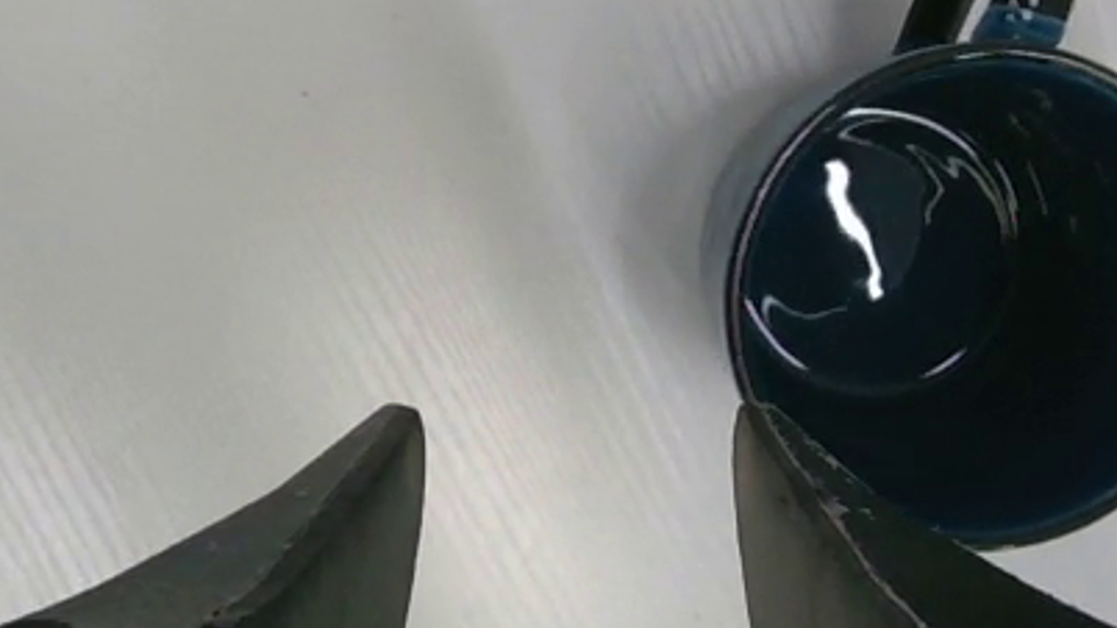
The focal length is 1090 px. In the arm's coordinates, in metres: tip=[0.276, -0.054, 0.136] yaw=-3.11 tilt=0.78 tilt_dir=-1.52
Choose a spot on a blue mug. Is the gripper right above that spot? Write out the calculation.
Blue mug: at (982, 245)
Spot straight below the gripper: (589, 309)
Offset right in the image ≈ 0.097 m
Offset up in the image ≈ 0.017 m
Image right, in the arm's axes = (cos(yaw), sin(yaw)) = (cos(-3.11), sin(-3.11)) = (-1.000, -0.032)
Image up, in the arm's axes = (-sin(yaw), cos(yaw)) = (0.032, -1.000)
Move = offset right · image right + offset up · image up = 0.097 · (-1.000, -0.032) + 0.017 · (0.032, -1.000) = (-0.096, -0.020) m
Target = tip + move = (0.276, -0.054) + (-0.096, -0.020) = (0.180, -0.074) m
Distance to move = √((-0.096)² + (-0.020)²) = 0.098 m
Lined up (within 0.02 m)? 0.098 ≥ 0.02, so no
